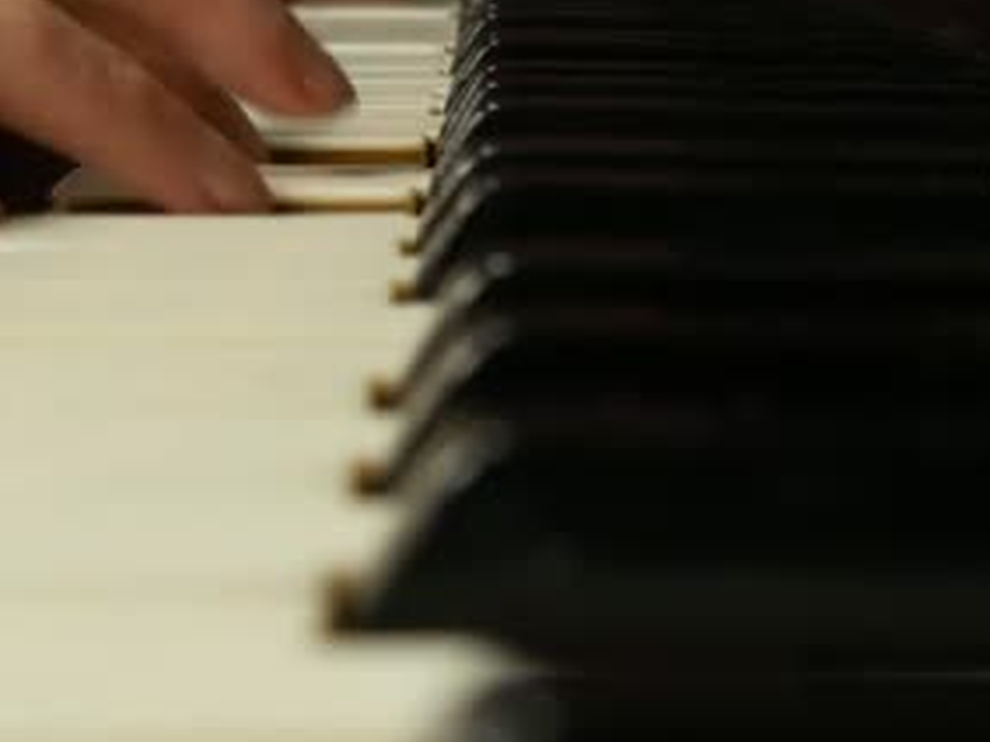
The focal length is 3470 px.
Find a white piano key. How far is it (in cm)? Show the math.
Pixel: (281, 187)
Edge pixels: (54, 190), (425, 187)
Size in pixels = √((425 − 54)² + (190 − 187)²) = 371 px
True size ≈ 4.5 cm
Distance = focal length × true size / size in pixels = 3470 × 4.5 / 371 = 42.1 cm
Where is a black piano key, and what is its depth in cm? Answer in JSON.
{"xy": [984, 281], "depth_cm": 32.2}
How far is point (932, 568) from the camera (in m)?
0.266
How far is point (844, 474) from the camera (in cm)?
27.4
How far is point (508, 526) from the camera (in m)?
0.270
